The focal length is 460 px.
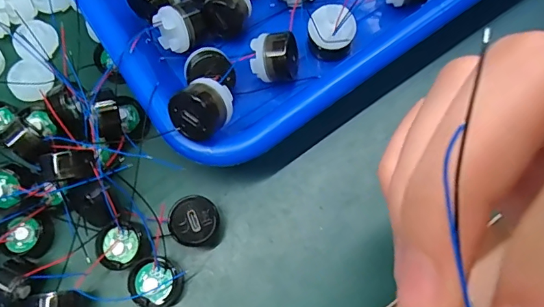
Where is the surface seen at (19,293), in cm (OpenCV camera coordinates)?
(-10.5, 5.8, 19.0)

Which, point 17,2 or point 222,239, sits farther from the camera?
point 17,2

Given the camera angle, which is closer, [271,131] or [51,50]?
[271,131]

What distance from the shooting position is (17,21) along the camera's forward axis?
0.238m

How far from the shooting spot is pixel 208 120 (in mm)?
176

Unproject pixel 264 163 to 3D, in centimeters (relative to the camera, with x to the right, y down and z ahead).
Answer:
(-0.3, 0.5, 21.1)

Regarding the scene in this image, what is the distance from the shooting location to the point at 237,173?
0.694 feet

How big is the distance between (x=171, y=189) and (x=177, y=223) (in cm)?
2.5

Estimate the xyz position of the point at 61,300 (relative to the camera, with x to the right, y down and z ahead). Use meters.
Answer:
(-0.085, 0.059, 0.184)

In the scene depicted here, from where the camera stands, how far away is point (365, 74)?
0.617 ft

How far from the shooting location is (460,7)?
7.71 inches

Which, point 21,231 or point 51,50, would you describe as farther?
point 51,50

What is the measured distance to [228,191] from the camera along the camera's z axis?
20.9 centimetres

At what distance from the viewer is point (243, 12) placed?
8.46 inches

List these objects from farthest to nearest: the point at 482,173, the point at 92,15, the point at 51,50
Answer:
the point at 51,50 > the point at 92,15 > the point at 482,173

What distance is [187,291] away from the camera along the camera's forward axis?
198 millimetres

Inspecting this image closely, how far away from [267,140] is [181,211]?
0.154 ft

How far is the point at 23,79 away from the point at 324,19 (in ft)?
0.493

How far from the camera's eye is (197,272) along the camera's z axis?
0.199 meters

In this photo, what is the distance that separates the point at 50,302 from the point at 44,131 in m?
0.078

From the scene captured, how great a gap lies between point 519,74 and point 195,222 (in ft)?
0.474

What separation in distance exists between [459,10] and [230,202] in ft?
0.427

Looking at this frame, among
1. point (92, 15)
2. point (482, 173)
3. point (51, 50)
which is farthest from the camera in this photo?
point (51, 50)
